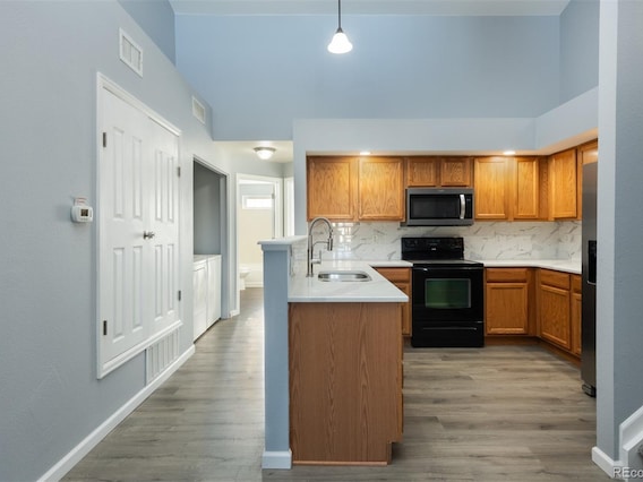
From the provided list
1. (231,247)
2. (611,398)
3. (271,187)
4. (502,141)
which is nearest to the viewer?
(611,398)

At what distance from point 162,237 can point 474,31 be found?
4.21 metres

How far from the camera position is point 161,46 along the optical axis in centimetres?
399

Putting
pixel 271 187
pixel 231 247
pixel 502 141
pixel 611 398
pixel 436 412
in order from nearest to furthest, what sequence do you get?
pixel 611 398 < pixel 436 412 < pixel 502 141 < pixel 231 247 < pixel 271 187

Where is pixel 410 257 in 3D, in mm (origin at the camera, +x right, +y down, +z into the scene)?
(1065, 196, 4435)

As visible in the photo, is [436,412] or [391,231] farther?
[391,231]

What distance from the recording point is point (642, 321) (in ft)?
5.99

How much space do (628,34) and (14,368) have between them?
3210mm

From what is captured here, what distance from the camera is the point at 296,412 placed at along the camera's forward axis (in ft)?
6.16

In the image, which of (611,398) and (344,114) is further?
(344,114)

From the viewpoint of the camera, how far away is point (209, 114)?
14.0 feet

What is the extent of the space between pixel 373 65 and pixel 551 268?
298 cm

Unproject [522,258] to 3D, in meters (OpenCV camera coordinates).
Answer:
(2.41, 0.21, 4.44)

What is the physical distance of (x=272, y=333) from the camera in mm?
1857

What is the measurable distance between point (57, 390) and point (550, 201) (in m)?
4.62

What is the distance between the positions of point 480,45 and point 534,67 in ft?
2.28

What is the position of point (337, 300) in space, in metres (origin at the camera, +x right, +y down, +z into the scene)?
(0.08, 0.30, 1.85)

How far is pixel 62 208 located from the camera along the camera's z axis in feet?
6.08

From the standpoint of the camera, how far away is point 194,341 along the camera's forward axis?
13.0 ft

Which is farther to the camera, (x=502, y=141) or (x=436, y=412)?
(x=502, y=141)

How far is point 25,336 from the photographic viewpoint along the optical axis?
1.62 metres

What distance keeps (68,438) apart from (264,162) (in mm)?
4488

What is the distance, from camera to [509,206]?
4.22m
